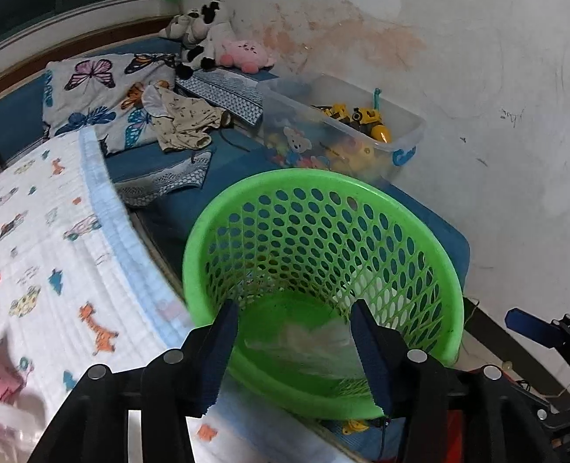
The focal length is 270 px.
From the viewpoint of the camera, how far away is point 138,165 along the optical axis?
0.778 m

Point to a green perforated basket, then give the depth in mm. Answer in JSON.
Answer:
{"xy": [407, 220], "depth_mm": 301}

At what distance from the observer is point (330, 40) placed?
75.0 cm

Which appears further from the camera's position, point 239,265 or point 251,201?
point 239,265

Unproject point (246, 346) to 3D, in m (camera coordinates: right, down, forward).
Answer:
(-0.058, 0.171, 0.376)

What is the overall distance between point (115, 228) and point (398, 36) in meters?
0.845

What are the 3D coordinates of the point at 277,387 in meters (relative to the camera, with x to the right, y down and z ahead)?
(-0.006, 0.100, 0.153)

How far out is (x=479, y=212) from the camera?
68.7 cm

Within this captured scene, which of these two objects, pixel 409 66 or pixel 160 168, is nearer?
pixel 409 66

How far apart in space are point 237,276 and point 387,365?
0.290 meters

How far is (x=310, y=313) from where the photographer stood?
0.446 m

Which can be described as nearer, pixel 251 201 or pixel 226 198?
pixel 226 198

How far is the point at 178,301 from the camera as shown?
0.637ft

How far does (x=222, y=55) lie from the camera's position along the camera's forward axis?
2.988 feet

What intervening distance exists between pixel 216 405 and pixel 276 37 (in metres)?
1.153

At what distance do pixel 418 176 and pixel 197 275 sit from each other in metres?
0.810

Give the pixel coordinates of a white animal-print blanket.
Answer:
(30, 246)

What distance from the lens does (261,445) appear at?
135 mm

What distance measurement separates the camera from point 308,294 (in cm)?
46.0
